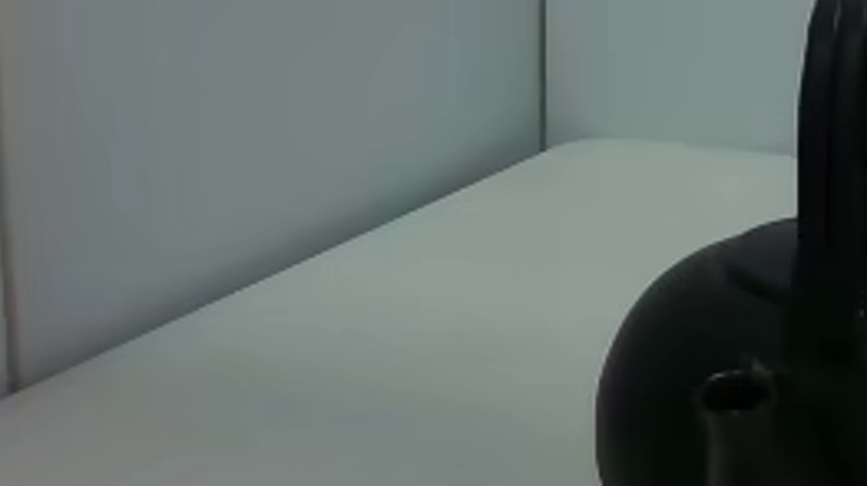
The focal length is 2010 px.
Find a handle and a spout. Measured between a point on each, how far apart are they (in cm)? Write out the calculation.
Handle: pixel (865, 67), depth ≈ 44.5 cm
Spout: pixel (769, 474), depth ≈ 42.6 cm
Offset across the image ≈ 9.0 cm
Depth offset = 44.5 - 42.6 = 1.9 cm
Total distance = √(offset across the image² + depth offset²) = √(9.0² + 1.9²) = 9.2 cm
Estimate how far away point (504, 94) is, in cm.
95.7
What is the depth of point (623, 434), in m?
0.468
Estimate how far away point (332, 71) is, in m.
0.819
